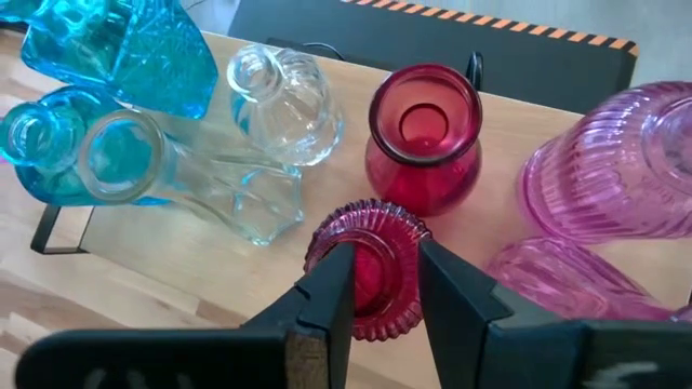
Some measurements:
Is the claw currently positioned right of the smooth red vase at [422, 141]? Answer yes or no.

no

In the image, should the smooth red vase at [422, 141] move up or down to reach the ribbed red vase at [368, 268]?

down

